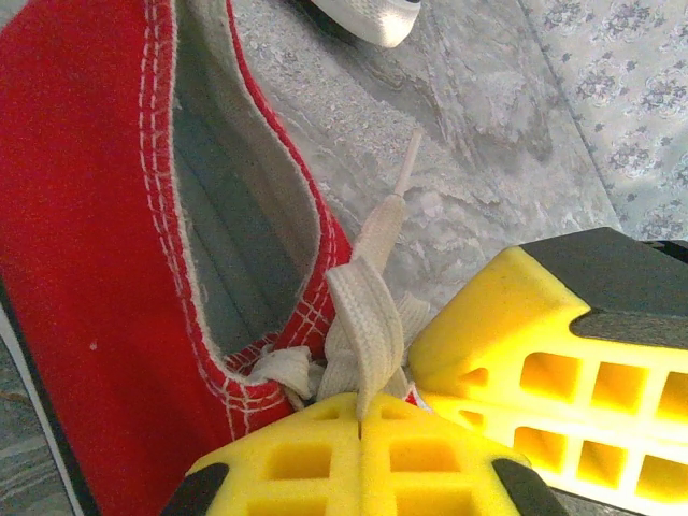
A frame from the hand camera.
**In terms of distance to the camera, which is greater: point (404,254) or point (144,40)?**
point (404,254)

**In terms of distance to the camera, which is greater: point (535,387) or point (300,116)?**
point (300,116)

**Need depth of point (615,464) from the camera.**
approx. 8.6 cm

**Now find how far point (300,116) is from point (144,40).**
approx. 12.1 cm

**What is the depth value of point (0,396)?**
approx. 9.2 cm

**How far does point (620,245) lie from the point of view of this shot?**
approx. 10.0 cm

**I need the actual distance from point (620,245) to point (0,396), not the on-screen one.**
approx. 14.6 cm

